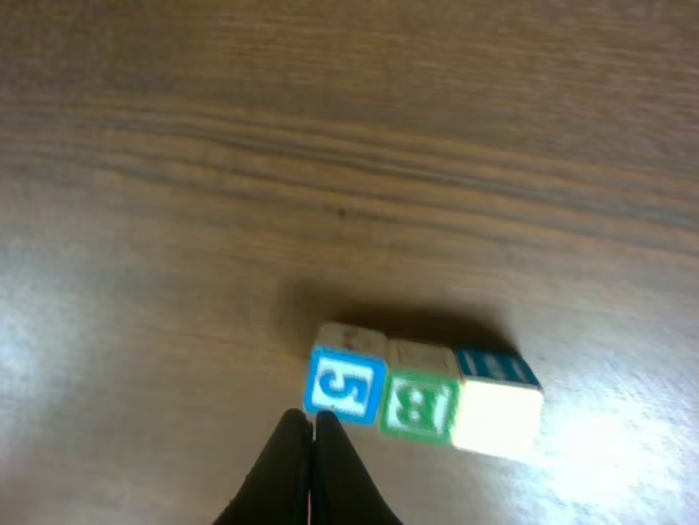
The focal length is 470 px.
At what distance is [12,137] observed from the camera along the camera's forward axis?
0.690 ft

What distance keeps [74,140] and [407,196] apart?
0.509 feet

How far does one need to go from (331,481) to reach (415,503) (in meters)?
0.198

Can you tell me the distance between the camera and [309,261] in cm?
21.4

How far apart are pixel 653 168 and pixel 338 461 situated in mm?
189

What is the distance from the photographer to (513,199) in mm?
204

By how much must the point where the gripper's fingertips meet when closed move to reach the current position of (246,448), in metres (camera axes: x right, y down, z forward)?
(-0.044, 0.060, 0.143)

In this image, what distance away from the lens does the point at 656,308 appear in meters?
0.210

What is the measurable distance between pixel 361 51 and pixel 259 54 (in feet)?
0.141

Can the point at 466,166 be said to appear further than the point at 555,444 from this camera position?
No

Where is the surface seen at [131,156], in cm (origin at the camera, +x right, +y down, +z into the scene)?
(-10.0, -4.9, 20.9)

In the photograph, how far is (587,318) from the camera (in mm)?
213

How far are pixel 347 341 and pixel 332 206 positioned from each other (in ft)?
0.194

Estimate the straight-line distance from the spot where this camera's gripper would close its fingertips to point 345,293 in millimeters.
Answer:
124

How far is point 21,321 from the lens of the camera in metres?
0.231

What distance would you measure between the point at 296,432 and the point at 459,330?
0.486 feet

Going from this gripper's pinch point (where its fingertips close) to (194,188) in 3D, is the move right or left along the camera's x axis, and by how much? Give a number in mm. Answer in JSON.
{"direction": "left", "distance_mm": 62}

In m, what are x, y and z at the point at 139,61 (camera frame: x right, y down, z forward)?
(-0.093, -0.089, 0.200)

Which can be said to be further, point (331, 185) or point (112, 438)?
point (112, 438)

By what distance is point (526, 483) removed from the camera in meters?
0.231

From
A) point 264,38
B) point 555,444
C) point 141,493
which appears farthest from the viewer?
point 141,493

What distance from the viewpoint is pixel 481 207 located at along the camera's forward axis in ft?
0.673

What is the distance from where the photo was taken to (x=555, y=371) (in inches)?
8.59

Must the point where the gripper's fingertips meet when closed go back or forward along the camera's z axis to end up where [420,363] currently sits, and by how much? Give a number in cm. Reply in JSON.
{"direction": "forward", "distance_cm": 10.3}

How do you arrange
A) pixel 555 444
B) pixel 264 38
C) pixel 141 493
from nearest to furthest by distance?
pixel 264 38, pixel 555 444, pixel 141 493

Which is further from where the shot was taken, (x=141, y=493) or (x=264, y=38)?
(x=141, y=493)

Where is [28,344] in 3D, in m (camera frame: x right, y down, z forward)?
(-0.169, 0.043, 0.234)
